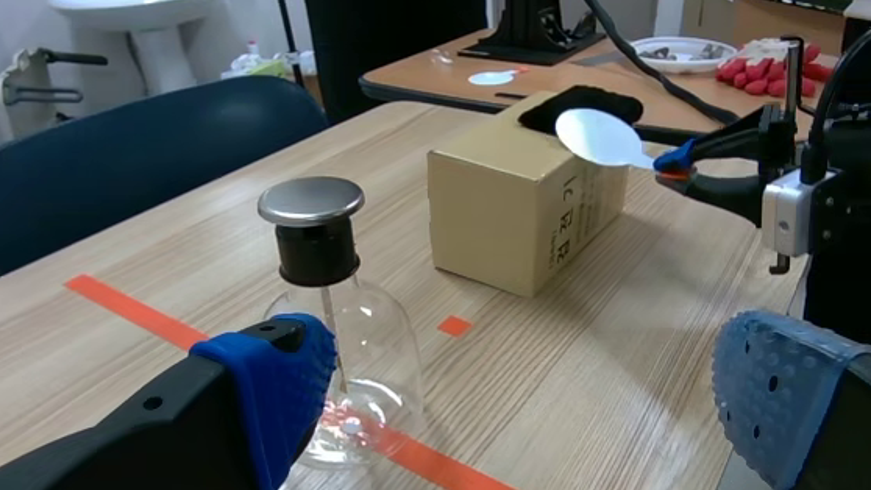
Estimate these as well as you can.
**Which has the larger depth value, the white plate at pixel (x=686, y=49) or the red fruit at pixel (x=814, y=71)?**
white plate

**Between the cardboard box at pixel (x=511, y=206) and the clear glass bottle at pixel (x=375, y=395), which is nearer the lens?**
clear glass bottle

